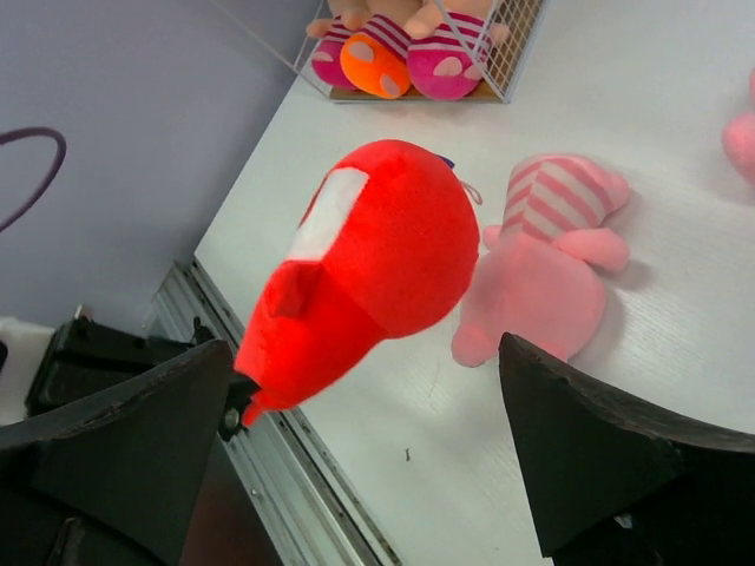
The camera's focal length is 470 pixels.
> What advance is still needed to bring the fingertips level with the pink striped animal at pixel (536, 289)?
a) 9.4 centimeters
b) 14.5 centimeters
b
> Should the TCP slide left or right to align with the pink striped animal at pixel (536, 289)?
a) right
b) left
a
